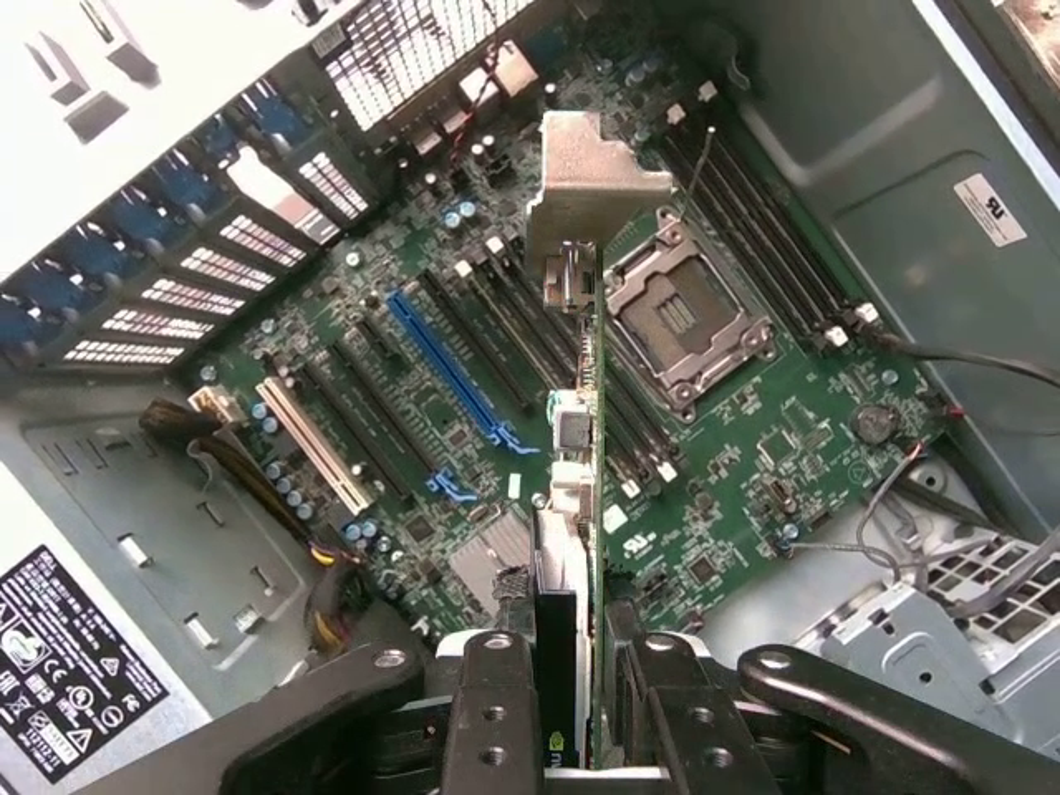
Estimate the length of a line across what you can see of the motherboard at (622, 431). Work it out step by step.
True size ≈ 29.3 cm
Endpoints: (401, 172), (749, 580)
Apparent size = √((749 − 401)² + (580 − 172)²) = 536 px
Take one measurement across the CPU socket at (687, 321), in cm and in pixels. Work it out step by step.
True size ≈ 8.3 cm
Endpoints: (632, 253), (729, 373)
Apparent size = √((729 − 632)² + (373 − 253)²) = 154 px
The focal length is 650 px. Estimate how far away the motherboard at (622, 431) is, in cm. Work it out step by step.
Distance from the camera = focal length × true size ÷ apparent size = 650 × 29.3 ÷ 536 = 35.5 cm
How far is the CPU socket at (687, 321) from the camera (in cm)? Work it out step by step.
Distance from the camera = focal length × true size ÷ apparent size = 650 × 8.3 ÷ 154 = 35.0 cm
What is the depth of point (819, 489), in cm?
36.0
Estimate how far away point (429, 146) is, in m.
0.334
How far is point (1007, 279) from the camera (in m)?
0.262
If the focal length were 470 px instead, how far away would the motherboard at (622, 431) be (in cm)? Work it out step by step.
Distance from the camera = focal length × true size ÷ apparent size = 470 × 29.3 ÷ 536 = 25.7 cm
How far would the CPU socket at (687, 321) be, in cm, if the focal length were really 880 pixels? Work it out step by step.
Distance from the camera = focal length × true size ÷ apparent size = 880 × 8.3 ÷ 154 = 47.4 cm
